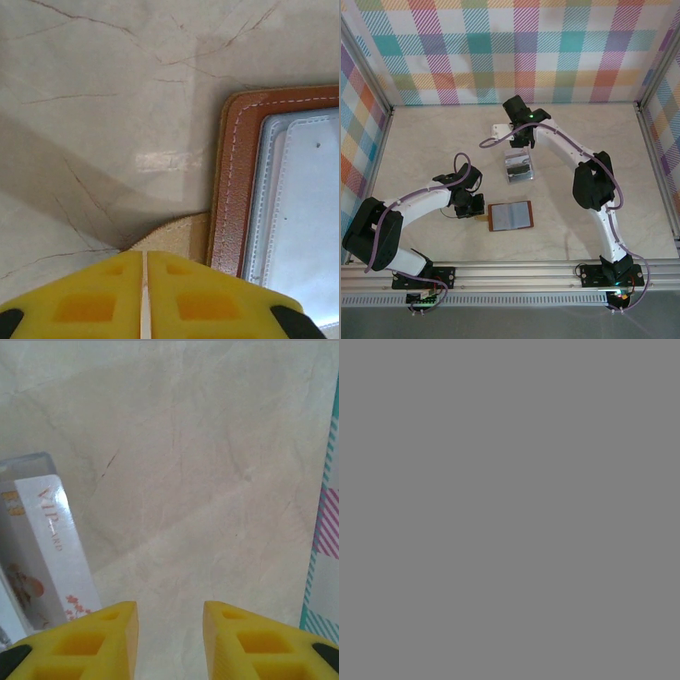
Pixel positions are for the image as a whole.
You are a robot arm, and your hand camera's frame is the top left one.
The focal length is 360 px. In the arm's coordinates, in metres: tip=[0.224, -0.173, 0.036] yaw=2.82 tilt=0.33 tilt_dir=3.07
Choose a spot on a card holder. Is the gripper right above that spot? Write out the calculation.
Card holder: at (328, 197)
Spot straight below the gripper: (122, 222)
Gap right in the image: about 0.066 m
Gap up in the image: about 0.003 m
Image right, in the arm's axes = (cos(yaw), sin(yaw)) = (cos(2.82), sin(2.82)) = (-0.949, 0.316)
Image up, in the arm's axes = (-sin(yaw), cos(yaw)) = (-0.316, -0.949)
Move = gap right * image right + gap up * image up = 0.066 * (-0.949, 0.316) + 0.003 * (-0.316, -0.949) = (-0.064, 0.018) m
New position = tip + move = (0.224, -0.173) + (-0.064, 0.018) = (0.160, -0.155) m
Length of the move = sqrt((-0.064)^2 + 0.018^2) = 0.066 m
Lined up (within 0.02 m)? 0.066 >= 0.02, so no
